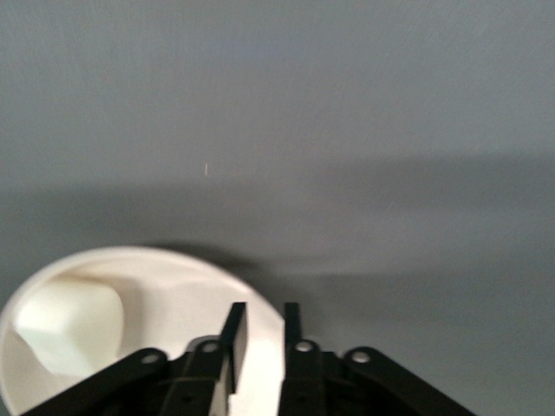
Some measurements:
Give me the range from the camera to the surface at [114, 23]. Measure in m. 0.177 m
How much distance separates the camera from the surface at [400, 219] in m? 0.204 m
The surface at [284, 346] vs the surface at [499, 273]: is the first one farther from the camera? no
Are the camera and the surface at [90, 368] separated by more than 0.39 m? no
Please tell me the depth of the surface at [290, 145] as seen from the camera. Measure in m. 0.193 m
